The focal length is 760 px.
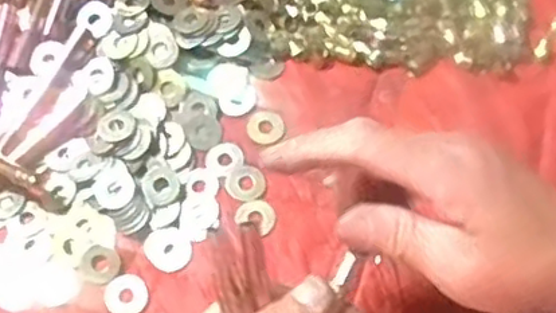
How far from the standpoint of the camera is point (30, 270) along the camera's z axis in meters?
0.41

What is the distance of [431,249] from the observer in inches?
12.14

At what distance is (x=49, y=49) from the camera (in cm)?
46.4

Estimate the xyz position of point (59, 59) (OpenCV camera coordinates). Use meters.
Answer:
(-0.132, -0.059, 0.461)

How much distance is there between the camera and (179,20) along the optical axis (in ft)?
1.53

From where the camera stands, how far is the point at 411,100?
44.9 centimetres

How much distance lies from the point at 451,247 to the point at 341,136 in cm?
6.2

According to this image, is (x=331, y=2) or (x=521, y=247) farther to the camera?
(x=331, y=2)

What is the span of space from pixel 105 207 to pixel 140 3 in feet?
0.43

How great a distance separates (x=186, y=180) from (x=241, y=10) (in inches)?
4.51

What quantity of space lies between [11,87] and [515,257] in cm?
31.3

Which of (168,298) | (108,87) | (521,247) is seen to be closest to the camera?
(521,247)

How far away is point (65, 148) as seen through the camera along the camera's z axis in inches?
17.57

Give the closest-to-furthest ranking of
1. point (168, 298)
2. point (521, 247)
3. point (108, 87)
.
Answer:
1. point (521, 247)
2. point (168, 298)
3. point (108, 87)

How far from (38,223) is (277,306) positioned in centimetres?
17.3

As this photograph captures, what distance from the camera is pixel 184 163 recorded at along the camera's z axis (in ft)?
1.44

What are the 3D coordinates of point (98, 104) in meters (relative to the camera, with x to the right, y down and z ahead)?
(-0.106, -0.031, 0.451)

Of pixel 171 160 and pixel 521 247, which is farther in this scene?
pixel 171 160

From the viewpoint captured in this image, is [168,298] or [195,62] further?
[195,62]

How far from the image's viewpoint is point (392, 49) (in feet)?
1.53

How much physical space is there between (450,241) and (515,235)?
2.5 centimetres

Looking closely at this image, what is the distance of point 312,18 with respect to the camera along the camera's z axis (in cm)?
47.7

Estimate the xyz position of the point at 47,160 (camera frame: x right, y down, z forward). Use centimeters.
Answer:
(-13.4, 0.2, 44.4)
